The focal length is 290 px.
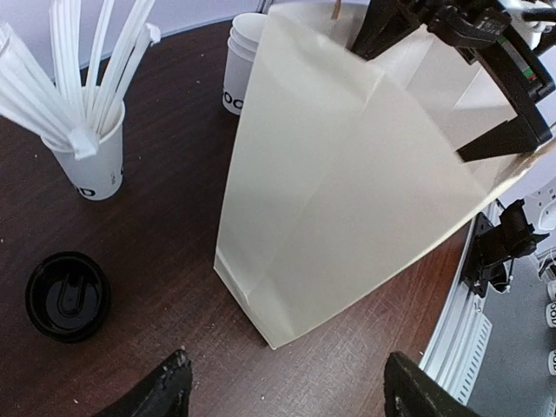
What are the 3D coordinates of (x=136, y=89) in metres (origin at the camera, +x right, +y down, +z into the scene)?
(-0.235, -0.203, 0.391)

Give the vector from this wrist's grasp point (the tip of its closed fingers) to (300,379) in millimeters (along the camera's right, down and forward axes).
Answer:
(14, 124, 194)

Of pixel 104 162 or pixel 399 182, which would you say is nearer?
pixel 399 182

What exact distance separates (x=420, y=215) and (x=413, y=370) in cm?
5.4

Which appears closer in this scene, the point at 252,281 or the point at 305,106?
the point at 305,106

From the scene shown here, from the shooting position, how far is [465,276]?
0.434 metres

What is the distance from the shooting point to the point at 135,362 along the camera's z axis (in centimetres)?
24.0

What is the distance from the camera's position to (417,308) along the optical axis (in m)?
0.381

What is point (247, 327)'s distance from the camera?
0.297 meters

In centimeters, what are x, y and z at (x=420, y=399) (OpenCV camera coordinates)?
(3.6, 4.9, 6.2)

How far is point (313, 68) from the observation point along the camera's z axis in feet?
0.337

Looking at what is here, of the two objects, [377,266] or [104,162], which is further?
[104,162]

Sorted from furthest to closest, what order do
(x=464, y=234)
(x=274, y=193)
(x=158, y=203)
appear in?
(x=464, y=234), (x=158, y=203), (x=274, y=193)

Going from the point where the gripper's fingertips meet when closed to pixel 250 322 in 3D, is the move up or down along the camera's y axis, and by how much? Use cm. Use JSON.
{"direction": "down", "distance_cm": 6.0}

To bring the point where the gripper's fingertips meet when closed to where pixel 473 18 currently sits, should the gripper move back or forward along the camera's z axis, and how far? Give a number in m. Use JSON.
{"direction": "back", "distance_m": 0.031}

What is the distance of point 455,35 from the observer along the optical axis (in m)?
0.069

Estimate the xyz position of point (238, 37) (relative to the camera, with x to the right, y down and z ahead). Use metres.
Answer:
(-0.059, -0.222, 0.312)

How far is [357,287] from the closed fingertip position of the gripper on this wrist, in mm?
64

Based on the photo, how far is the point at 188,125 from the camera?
0.392 metres

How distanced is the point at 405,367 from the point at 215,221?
0.292m

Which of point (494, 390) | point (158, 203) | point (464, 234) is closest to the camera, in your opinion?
point (158, 203)

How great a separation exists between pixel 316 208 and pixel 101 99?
25.2 cm

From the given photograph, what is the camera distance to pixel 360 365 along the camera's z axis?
316 mm

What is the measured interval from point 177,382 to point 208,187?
30.0 cm

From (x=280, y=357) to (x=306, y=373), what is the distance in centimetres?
3.5

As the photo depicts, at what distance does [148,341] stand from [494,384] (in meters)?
0.536

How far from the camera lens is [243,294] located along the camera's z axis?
269 millimetres
